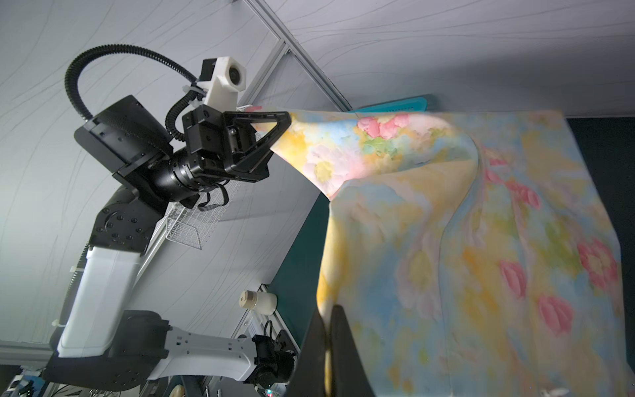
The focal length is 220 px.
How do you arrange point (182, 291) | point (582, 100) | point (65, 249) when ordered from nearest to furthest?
point (582, 100), point (65, 249), point (182, 291)

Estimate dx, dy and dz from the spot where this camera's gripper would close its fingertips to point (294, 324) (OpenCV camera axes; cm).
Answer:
(-9.0, 31.7, 57.2)

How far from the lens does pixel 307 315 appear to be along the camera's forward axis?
0.649 metres

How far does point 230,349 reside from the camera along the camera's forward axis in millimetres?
465

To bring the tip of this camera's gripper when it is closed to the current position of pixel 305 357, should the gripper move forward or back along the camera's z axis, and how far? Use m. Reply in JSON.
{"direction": "back", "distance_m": 0.028}

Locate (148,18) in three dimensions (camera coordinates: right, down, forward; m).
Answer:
(-0.437, -0.404, 0.550)

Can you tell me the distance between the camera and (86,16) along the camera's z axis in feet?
1.625

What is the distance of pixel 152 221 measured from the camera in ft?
0.926

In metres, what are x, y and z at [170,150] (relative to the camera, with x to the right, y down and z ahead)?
(-0.190, -0.049, 0.274)

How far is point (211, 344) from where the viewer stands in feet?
1.452

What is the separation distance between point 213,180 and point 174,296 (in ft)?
2.043

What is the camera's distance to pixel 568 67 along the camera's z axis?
39.0cm

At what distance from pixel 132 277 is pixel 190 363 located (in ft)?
0.699

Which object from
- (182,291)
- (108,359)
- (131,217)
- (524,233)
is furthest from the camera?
(182,291)

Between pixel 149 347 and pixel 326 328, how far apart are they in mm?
431

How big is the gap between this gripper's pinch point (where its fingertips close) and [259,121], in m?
0.231

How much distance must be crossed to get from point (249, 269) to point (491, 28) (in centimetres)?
89.6

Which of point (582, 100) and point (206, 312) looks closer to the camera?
point (582, 100)

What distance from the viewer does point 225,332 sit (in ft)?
2.686

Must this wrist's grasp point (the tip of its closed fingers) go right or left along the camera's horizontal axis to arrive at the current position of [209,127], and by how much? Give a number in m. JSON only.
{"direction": "left", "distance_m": 0.131}

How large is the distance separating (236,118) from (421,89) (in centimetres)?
54.8

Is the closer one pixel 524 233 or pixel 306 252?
pixel 524 233

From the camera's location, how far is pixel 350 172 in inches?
9.33

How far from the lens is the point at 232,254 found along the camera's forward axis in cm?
77.4

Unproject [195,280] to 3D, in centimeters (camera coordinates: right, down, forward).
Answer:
(-42.3, 26.5, 72.5)

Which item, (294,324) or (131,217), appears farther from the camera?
(294,324)

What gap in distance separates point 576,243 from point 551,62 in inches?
14.92
